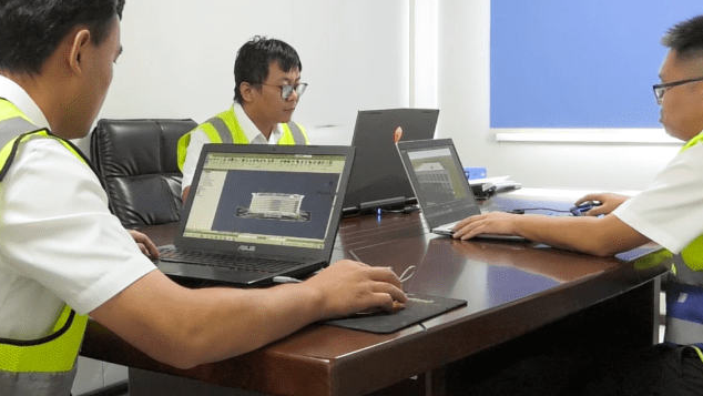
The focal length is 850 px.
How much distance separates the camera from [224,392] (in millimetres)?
1808

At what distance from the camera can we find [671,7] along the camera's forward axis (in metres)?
4.49

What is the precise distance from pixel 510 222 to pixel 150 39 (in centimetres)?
210

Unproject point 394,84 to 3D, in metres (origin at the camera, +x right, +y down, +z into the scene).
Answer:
(0.26, -0.69, 5.20)

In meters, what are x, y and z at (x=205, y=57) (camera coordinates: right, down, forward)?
(-0.66, -0.64, 3.80)

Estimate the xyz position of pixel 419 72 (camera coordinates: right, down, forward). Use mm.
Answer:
(424, -787, 5342)

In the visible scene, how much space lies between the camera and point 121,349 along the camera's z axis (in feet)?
4.16

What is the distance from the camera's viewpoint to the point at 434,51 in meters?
5.34

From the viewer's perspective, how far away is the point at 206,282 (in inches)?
56.0

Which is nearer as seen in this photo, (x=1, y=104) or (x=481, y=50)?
(x=1, y=104)

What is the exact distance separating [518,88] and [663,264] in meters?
3.19

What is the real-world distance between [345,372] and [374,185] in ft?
5.15

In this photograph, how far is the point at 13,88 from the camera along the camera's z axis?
3.88 ft

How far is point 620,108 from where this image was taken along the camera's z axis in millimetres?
4678

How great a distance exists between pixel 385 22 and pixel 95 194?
4.16 m

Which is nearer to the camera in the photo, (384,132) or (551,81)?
(384,132)

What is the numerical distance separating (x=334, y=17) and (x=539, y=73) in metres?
1.24

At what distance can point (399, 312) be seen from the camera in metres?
1.28

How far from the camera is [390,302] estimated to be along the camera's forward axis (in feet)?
4.16

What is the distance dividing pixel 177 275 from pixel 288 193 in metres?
0.30

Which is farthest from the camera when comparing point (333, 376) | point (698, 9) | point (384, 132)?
point (698, 9)

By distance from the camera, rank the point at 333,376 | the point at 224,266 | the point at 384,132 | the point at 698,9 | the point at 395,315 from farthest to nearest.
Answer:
the point at 698,9 > the point at 384,132 > the point at 224,266 > the point at 395,315 > the point at 333,376

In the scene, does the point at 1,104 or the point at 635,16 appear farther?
the point at 635,16
